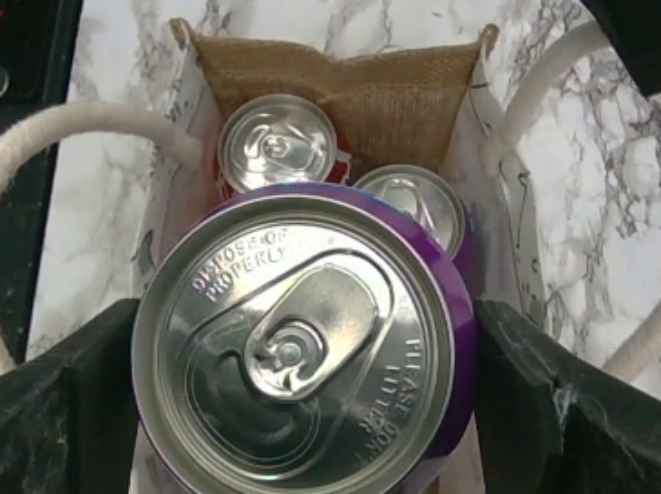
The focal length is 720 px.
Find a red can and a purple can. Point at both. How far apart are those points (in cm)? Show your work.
Red can: at (277, 140), depth ≈ 32.3 cm
Purple can: at (306, 339), depth ≈ 11.8 cm
Difference in the image plane ≈ 6.2 cm
Depth difference = 32.3 - 11.8 = 20.5 cm
Straight-line distance = √(difference in the image plane² + depth difference²) = √(6.2² + 20.5²) = 21.4 cm
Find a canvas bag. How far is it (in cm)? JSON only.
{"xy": [422, 105], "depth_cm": 32.8}
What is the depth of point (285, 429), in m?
0.117
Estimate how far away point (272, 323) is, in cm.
11.9
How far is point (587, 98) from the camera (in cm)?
45.0
